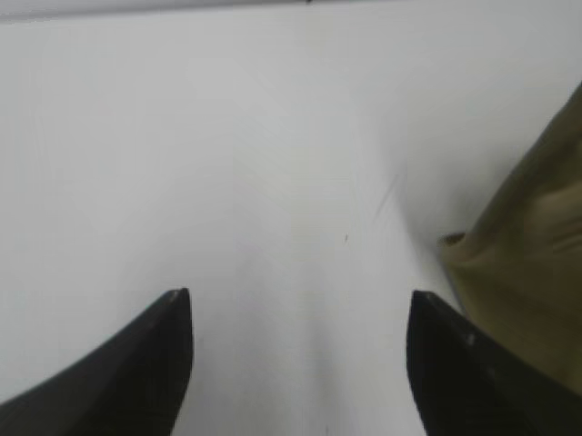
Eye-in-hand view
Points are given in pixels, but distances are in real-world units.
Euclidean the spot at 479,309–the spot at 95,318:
22 centimetres
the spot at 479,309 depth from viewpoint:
25 centimetres
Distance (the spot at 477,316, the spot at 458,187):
10 centimetres
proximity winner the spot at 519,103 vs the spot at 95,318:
The spot at 95,318
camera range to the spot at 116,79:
37 centimetres
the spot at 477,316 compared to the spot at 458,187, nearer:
The spot at 477,316
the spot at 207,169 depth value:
33 centimetres
